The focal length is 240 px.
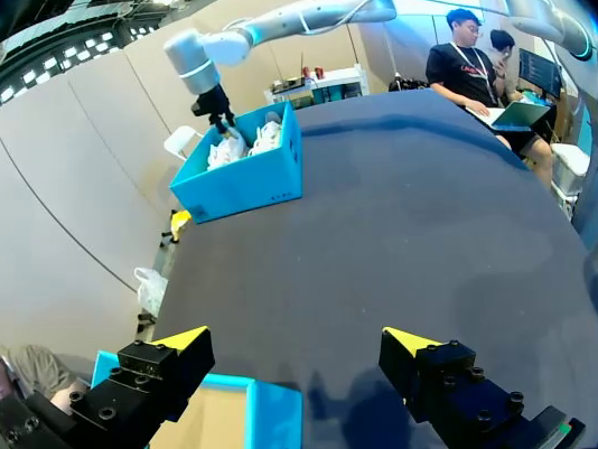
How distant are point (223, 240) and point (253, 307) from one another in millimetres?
206

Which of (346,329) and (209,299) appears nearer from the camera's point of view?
(346,329)

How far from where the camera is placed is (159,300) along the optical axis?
53.69 inches

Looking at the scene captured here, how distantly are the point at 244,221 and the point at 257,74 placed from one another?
2.312 meters

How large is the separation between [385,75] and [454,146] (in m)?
1.777

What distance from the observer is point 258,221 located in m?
0.543

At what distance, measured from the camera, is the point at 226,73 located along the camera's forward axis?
2.166 m

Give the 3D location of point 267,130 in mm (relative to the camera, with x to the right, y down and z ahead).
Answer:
(-89, -267, 631)

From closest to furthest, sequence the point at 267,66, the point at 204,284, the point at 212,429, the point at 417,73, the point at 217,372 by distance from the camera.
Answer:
the point at 212,429
the point at 217,372
the point at 204,284
the point at 417,73
the point at 267,66

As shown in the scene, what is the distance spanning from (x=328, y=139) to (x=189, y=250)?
527 millimetres

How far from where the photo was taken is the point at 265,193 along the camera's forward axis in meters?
0.544

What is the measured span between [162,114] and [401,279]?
8.637 feet

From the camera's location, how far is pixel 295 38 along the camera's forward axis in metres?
1.818

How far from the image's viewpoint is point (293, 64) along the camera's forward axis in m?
2.044

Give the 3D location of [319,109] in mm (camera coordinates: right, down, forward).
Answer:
(90, -507, 950)

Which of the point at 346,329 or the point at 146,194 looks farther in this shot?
the point at 146,194

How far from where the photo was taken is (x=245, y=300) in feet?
1.324

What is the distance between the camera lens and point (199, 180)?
50.8cm

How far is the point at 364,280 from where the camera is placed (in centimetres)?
36.4

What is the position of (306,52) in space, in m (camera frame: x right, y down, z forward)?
(0.075, -1.738, 1.916)

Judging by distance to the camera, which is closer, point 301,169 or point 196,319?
point 196,319

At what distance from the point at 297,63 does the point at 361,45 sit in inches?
26.58

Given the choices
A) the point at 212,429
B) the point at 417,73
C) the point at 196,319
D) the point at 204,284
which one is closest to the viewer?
the point at 212,429
